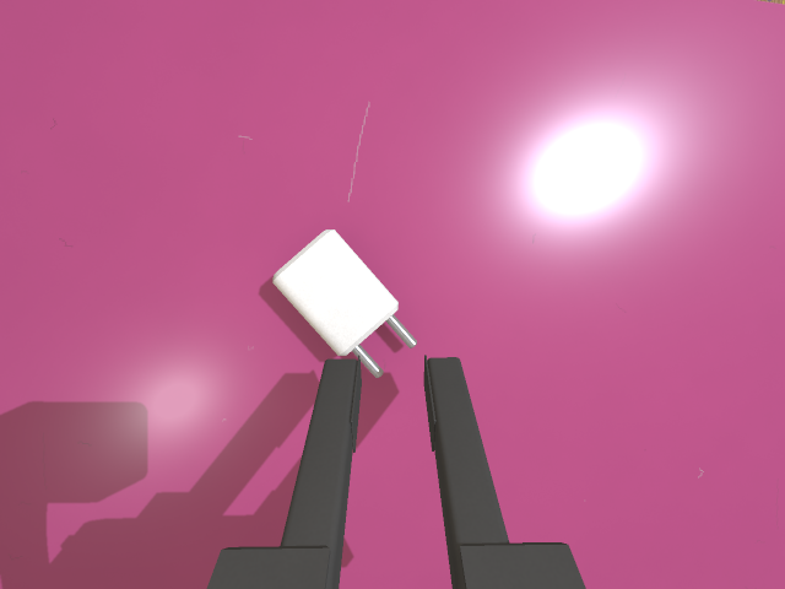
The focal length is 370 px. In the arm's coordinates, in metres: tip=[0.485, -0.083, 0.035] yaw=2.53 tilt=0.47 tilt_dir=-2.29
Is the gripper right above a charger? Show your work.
Charger: at (340, 296)
Going straight down, the gripper lands at: (388, 354)
Error right in the image ~ -0.019 m
Error up in the image ~ 0.027 m
Image right, in the arm's axes = (cos(yaw), sin(yaw)) = (cos(2.53), sin(2.53)) = (-0.819, 0.574)
Image up, in the arm's axes = (-sin(yaw), cos(yaw)) = (-0.574, -0.819)
Move = error right * image right + error up * image up = -0.019 * (-0.819, 0.574) + 0.027 * (-0.574, -0.819) = (0.000, -0.033) m
Goal = tip + move = (0.485, -0.083) + (0.000, -0.033) = (0.485, -0.116) m
Length of the move = sqrt(0.000**2 + (-0.033)**2) = 0.033 m
Lined up (within 0.02 m)? 0.033 >= 0.02, so no
